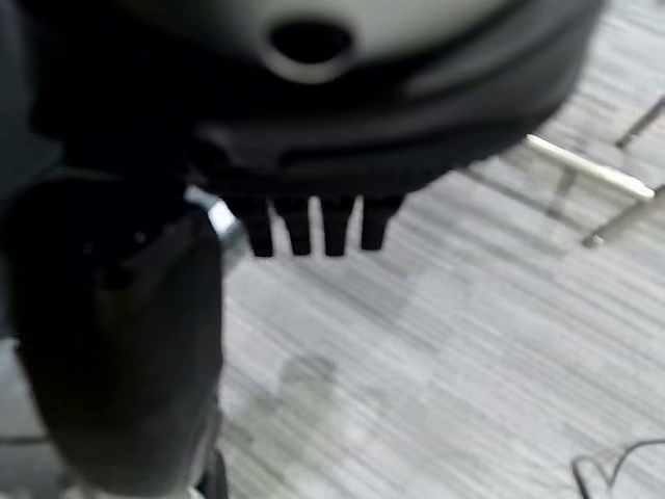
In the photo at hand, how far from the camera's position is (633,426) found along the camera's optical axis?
1.714 ft

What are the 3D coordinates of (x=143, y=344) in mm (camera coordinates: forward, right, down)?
(71, -43, 19)

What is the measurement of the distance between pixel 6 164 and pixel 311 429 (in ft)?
1.677

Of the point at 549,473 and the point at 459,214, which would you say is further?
the point at 459,214

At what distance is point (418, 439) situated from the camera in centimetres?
49.5

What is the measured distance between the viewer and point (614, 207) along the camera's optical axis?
731mm

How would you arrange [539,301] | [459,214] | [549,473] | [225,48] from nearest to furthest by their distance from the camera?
[225,48] → [549,473] → [539,301] → [459,214]

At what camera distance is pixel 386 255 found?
0.635m

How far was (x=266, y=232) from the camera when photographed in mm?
125

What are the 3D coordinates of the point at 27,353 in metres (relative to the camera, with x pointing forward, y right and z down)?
(0.066, -0.065, 0.020)

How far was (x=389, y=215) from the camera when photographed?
0.358 ft

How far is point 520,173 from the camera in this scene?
75.8 cm

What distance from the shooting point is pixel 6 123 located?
6.8cm

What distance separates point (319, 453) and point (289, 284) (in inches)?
11.08

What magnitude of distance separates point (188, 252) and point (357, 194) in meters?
0.042

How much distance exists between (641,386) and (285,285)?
66.6 centimetres

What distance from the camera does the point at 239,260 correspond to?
608 mm

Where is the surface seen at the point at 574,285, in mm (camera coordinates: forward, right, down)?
(631, 485, 51)

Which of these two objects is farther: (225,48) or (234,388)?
(234,388)

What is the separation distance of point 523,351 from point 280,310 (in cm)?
44.4

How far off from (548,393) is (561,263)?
0.270m

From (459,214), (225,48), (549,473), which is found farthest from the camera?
(459,214)

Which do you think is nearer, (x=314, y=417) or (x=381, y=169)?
(x=381, y=169)
